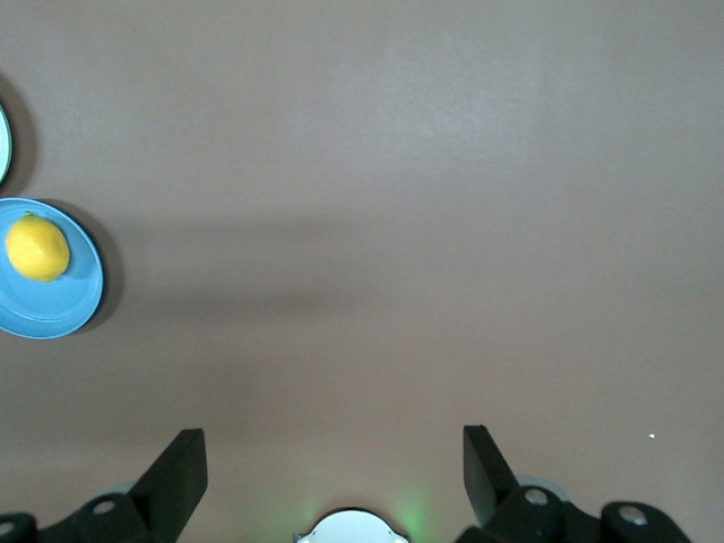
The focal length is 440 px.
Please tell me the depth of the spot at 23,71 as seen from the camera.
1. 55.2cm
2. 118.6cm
1.
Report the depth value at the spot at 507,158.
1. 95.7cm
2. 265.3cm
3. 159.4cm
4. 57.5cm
4.
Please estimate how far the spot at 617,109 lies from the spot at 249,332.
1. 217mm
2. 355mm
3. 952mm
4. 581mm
4.
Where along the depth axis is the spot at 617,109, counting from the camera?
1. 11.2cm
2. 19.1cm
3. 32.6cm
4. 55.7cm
4.
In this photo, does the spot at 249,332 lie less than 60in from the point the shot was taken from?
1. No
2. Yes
2.
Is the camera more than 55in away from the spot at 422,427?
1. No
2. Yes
1.
